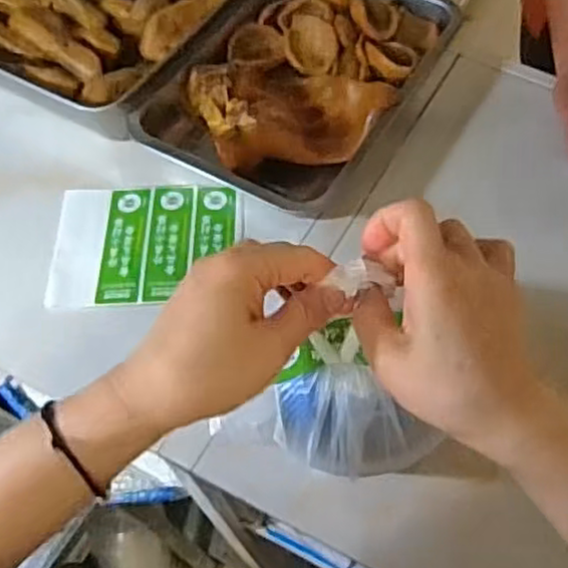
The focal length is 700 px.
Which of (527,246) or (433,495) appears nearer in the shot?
(433,495)

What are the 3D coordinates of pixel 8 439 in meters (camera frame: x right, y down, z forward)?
(-0.117, 0.067, 0.322)

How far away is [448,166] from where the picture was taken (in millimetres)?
628

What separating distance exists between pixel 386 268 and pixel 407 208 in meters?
0.043

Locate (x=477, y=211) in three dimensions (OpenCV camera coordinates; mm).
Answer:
(175, -65, 605)

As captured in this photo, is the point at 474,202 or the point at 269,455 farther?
the point at 474,202

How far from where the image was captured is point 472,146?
627 mm

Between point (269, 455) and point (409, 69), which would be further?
point (409, 69)

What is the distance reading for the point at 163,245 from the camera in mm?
617

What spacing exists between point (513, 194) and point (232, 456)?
1.087 feet

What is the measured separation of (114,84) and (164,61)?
4.9cm

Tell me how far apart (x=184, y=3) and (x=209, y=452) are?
16.90 inches

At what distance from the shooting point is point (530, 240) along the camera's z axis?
0.593 m

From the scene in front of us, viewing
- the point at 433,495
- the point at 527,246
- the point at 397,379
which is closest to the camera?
the point at 397,379

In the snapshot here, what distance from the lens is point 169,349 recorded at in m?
0.310

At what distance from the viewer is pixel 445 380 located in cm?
31.2

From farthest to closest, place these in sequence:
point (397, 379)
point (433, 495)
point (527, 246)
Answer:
point (527, 246) > point (433, 495) > point (397, 379)

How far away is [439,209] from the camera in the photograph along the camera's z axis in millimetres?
618

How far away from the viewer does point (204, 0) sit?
0.699 m

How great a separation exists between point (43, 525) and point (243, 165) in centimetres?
36.1

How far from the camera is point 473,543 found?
1.539 feet

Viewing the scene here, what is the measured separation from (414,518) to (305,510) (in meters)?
0.078

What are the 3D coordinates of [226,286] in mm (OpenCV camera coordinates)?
(-24, 1, 320)
